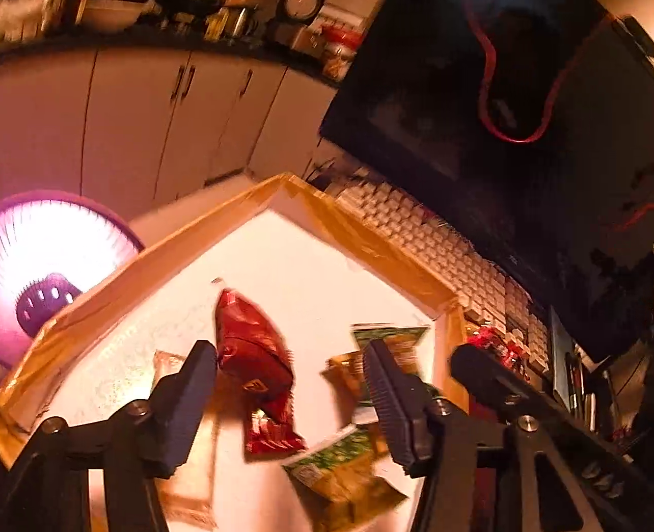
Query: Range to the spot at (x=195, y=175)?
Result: That's 52.6 in.
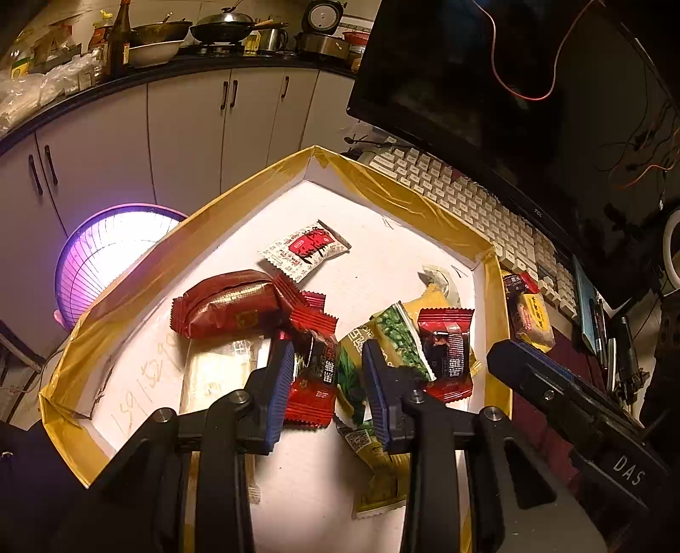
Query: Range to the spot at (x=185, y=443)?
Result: That's 2.5 in.
